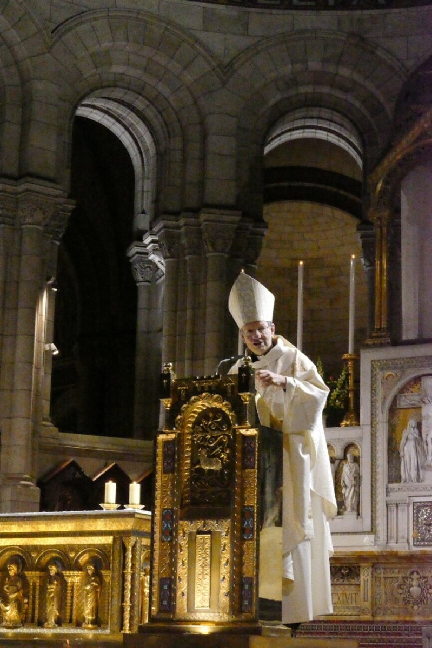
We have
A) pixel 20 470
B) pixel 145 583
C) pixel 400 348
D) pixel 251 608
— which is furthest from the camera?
pixel 20 470

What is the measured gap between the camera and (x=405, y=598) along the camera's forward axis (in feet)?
35.2

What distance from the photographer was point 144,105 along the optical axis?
1633 cm

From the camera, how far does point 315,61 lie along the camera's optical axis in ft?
52.9

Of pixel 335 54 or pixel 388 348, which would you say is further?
pixel 335 54

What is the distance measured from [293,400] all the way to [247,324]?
1.82ft

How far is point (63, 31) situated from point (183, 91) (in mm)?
1749

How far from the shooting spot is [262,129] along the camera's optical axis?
1619 centimetres

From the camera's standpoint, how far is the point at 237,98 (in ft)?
52.6

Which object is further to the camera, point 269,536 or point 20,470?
point 20,470

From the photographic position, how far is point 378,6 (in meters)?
16.1

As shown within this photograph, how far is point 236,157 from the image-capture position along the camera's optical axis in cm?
1590

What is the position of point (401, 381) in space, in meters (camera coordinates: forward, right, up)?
(11.34, 1.74, -0.54)

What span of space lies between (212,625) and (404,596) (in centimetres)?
527

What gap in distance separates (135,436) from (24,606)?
8813 mm

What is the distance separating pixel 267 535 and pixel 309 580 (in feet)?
1.06

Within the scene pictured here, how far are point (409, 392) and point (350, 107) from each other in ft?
20.3

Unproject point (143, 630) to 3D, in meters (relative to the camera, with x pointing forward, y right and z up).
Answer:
(5.96, -0.36, -1.52)

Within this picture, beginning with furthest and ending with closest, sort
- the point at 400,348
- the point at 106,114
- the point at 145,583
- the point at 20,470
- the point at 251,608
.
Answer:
the point at 106,114 → the point at 20,470 → the point at 400,348 → the point at 145,583 → the point at 251,608

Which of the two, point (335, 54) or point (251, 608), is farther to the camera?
point (335, 54)

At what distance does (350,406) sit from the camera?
11.9m

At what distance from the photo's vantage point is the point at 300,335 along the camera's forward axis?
1120 centimetres

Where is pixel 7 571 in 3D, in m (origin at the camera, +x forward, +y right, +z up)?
(7.72, -1.33, -1.58)
